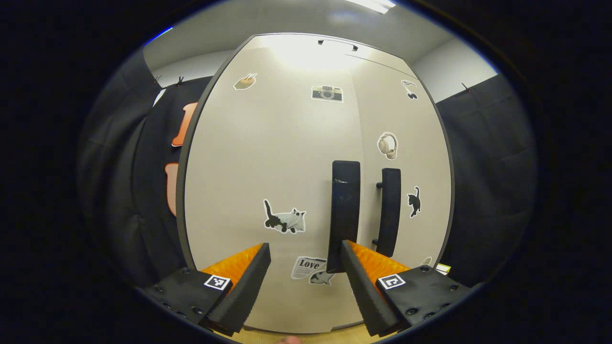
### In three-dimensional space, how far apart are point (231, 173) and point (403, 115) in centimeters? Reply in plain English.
I'd say 33.5 cm.

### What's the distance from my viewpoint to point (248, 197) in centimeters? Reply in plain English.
19.0 cm or so.

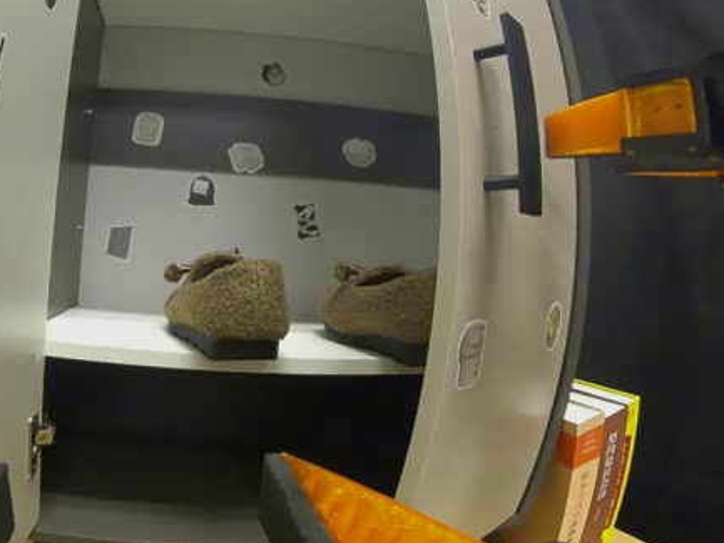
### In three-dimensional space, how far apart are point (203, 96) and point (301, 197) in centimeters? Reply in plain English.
I'd say 20.7 cm.

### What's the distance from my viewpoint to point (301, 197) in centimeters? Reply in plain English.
72.8 cm or so.

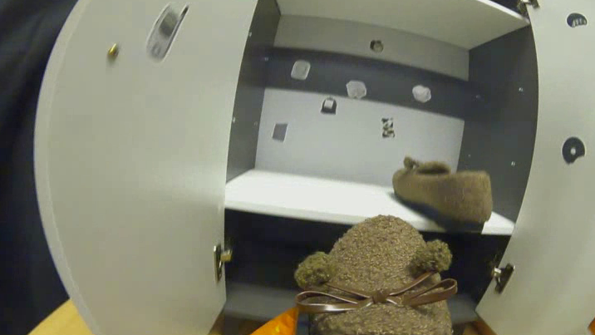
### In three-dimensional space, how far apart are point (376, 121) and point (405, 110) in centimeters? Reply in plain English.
I'd say 8.2 cm.

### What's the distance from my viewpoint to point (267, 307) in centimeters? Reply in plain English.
41.3 cm or so.

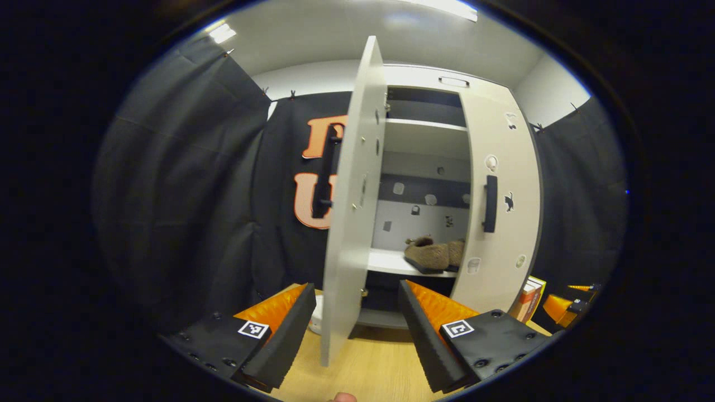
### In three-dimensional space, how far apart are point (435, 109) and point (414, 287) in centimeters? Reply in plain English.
I'd say 68.9 cm.

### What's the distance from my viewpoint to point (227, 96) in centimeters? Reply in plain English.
52.0 cm or so.

